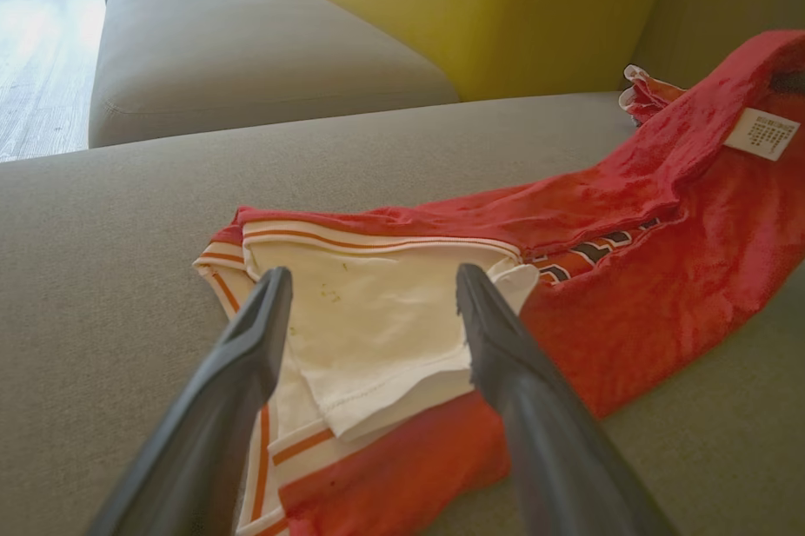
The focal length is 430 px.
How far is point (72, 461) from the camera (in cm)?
16.5
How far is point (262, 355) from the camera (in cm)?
8.0
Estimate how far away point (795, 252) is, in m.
0.242
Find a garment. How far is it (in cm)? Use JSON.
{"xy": [662, 237], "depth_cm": 27.8}
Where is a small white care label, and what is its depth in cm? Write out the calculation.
Position in the image: (763, 133)
Opposite edges: (755, 154), (769, 113)
Apparent span = √((769 - 755)² + (154 - 113)²) = 43 px
Physical span ≈ 2.6 cm
Distance = focal length · physical span / apparent span = 430 · 2.6 / 43 = 26.0 cm
